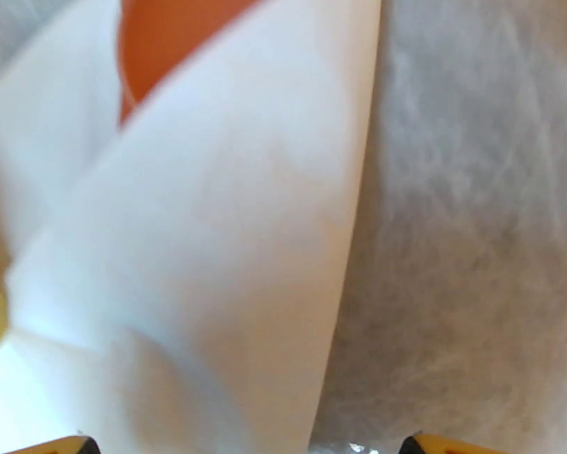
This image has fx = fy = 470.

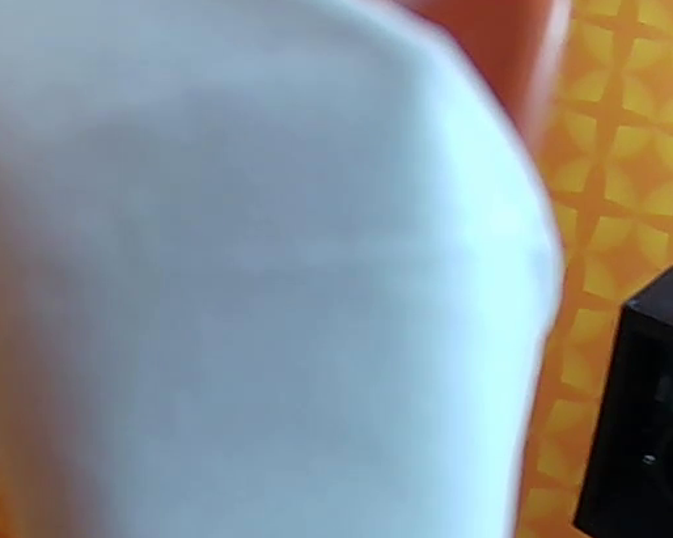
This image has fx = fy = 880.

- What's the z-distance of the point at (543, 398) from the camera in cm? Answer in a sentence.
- The distance from the camera to the point at (543, 398) is 68.1cm.
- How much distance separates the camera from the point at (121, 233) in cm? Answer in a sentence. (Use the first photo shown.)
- Relative to the camera, the point at (121, 233) sits at a depth of 9.3cm.
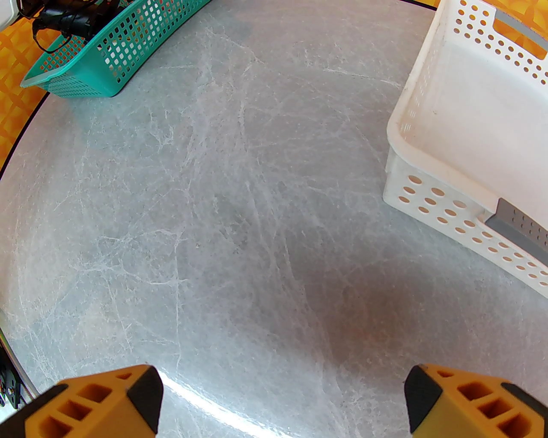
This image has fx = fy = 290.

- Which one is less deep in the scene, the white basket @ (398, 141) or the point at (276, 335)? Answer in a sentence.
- In this photo, of the white basket @ (398, 141) and the point at (276, 335), the one closer to the camera is the white basket @ (398, 141).
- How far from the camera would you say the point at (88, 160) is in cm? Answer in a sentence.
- Along the camera's viewing axis, the point at (88, 160) is 27.5cm out.
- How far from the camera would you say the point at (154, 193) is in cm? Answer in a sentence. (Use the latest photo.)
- The point at (154, 193) sits 23.7cm from the camera.
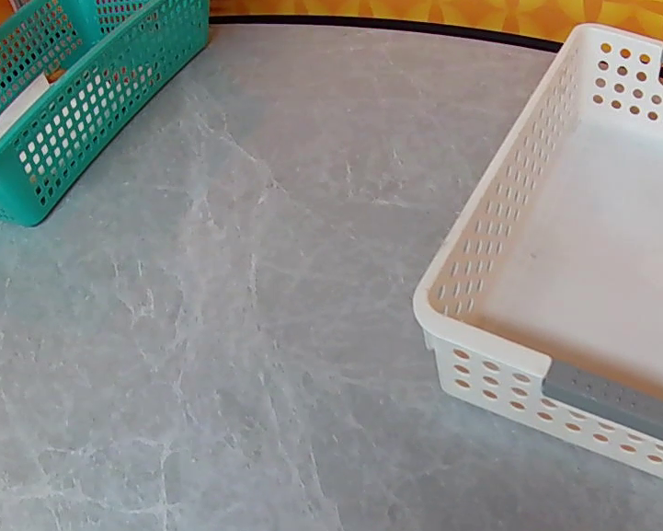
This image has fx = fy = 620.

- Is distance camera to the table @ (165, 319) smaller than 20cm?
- No
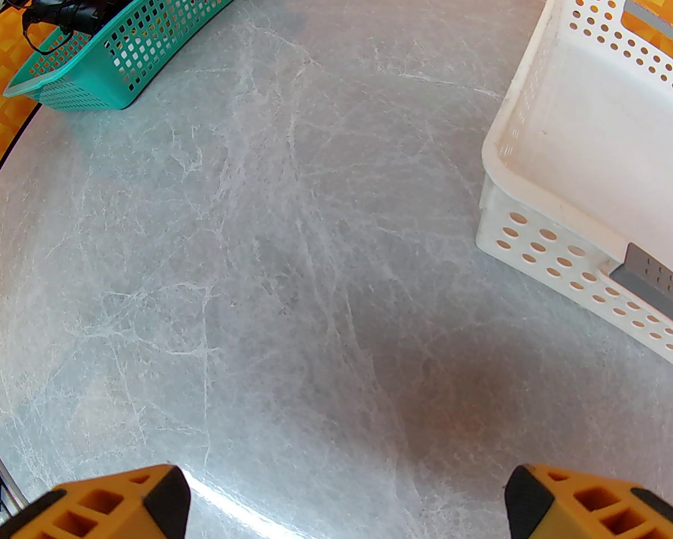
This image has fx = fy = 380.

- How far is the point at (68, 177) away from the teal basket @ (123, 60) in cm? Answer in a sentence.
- The distance separating the point at (68, 177) and the teal basket @ (123, 60) is roughly 13.3cm.
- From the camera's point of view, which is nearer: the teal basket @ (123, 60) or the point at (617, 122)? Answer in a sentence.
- Comparing the teal basket @ (123, 60) with the point at (617, 122), the nearer to the camera is the point at (617, 122).
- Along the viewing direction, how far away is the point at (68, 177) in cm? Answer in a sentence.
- The z-distance from the camera to the point at (68, 177) is 30.1cm.
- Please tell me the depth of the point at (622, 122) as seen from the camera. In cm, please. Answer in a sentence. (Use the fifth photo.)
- Seen from the camera, the point at (622, 122) lies at a depth of 20.9cm.
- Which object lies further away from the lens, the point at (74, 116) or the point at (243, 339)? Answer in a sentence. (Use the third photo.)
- When the point at (74, 116) and the point at (243, 339) are compared by camera distance, the farther is the point at (74, 116).
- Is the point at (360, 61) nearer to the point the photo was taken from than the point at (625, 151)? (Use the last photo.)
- No
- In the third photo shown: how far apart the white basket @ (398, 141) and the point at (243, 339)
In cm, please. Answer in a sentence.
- Taking depth into account, the white basket @ (398, 141) and the point at (243, 339) are 15.6cm apart.
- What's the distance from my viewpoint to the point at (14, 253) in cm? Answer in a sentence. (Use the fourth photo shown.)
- In camera coordinates, the point at (14, 253) has a depth of 47.3cm.
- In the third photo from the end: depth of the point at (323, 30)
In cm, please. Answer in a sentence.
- Relative to the camera, the point at (323, 30) sits at a depth of 27.2cm.
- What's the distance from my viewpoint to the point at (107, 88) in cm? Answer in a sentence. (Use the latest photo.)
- Looking through the camera, the point at (107, 88) is about 27.1cm away.
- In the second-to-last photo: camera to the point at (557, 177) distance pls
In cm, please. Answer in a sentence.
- The point at (557, 177) sits 40.6cm from the camera.
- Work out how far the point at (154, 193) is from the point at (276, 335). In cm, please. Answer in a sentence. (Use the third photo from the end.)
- From the point at (154, 193) to the point at (276, 335) it is 16.0cm.
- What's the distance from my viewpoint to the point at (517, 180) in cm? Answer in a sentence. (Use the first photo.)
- From the lens, the point at (517, 180) is about 9.5cm away.
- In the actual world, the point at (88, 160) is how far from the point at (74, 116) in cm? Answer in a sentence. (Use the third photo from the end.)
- Measured point to point, the point at (88, 160) and the point at (74, 116) are 13.6cm apart.
